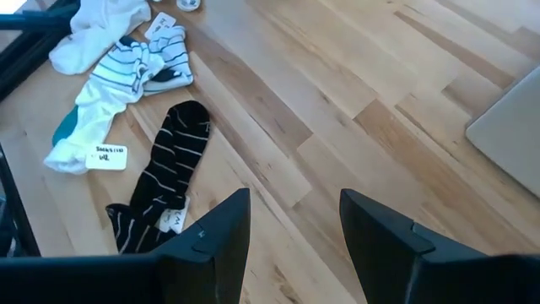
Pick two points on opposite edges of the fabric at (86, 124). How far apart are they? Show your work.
True size ≈ 23.0 cm
Opposite edges: (54, 169), (145, 44)
Size in the image = √((145 − 54)² + (169 − 44)²) = 155 px
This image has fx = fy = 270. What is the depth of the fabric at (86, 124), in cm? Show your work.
Distance from the camera = focal length × true size / size in the image = 270 × 23.0 / 155 = 40.1 cm
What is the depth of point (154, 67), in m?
0.390
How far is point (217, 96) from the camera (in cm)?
38.5
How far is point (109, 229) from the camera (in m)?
0.374
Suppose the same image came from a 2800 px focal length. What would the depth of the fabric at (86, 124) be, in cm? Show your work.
Distance from the camera = focal length × true size / size in the image = 2800 × 23.0 / 155 = 415.5 cm
